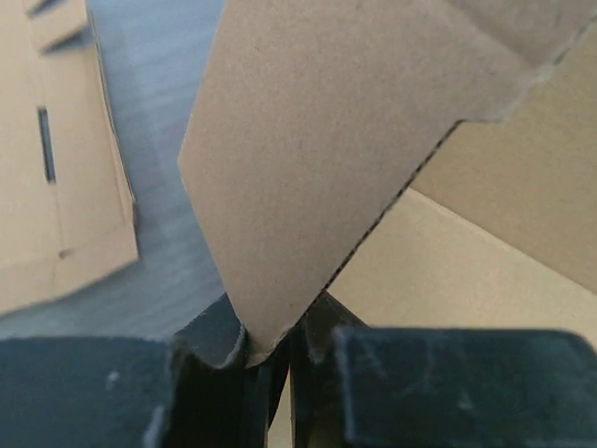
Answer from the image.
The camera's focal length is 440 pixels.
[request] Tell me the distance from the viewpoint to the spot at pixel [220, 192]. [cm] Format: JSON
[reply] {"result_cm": 8.9}
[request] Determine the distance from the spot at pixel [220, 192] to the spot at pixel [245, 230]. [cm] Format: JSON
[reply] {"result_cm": 1.2}
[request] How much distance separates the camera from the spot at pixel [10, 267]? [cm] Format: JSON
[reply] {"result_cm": 21.1}
